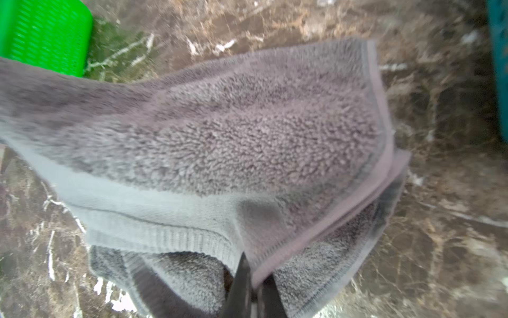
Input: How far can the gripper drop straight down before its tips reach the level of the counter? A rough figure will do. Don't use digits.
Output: eight centimetres
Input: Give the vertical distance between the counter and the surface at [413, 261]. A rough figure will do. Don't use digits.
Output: zero centimetres
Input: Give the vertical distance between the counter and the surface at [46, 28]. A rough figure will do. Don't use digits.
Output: six centimetres
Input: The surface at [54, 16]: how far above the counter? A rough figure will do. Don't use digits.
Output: five centimetres
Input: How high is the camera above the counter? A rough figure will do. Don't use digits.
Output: seventeen centimetres
